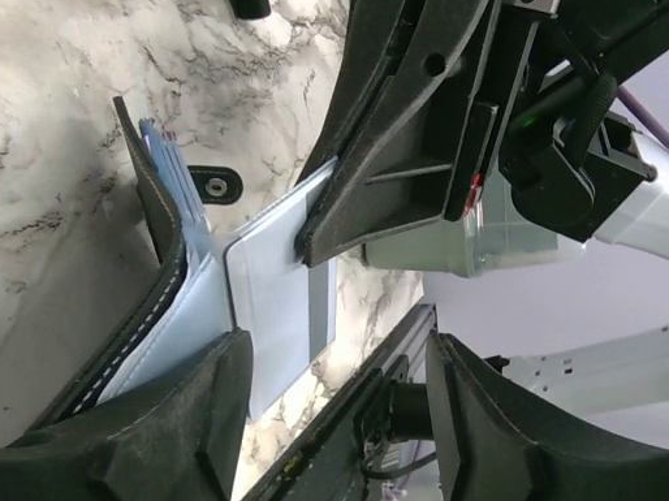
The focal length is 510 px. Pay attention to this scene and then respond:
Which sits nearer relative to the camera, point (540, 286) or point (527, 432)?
point (527, 432)

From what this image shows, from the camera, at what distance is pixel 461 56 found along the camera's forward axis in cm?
19.1

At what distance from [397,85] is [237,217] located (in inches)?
6.25

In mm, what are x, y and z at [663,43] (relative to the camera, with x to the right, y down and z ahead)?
(156, -98, 237)

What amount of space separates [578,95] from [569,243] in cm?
22.2

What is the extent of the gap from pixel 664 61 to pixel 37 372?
78.4cm

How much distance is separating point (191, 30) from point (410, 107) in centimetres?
16.0

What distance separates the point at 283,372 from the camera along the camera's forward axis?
0.655ft

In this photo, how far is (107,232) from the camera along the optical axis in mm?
217

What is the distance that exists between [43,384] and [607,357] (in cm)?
43.2

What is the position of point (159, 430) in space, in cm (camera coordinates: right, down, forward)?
(-2.8, 2.9, 8.2)

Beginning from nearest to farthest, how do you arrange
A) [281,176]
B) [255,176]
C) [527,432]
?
[527,432] → [255,176] → [281,176]

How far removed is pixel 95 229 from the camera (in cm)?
21.1

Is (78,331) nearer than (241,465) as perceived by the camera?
Yes

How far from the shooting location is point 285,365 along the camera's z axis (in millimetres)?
199

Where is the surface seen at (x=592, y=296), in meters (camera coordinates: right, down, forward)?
(0.395, 0.069, 0.754)

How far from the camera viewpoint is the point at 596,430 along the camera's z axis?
7.5 centimetres

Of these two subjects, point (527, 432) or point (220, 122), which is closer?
point (527, 432)

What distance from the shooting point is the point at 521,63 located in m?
0.200

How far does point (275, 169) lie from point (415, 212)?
17.0 cm

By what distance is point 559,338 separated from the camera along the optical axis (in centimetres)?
78.5

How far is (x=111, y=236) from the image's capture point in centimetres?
21.8

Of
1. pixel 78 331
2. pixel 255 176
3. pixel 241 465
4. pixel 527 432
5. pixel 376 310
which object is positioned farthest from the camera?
pixel 376 310
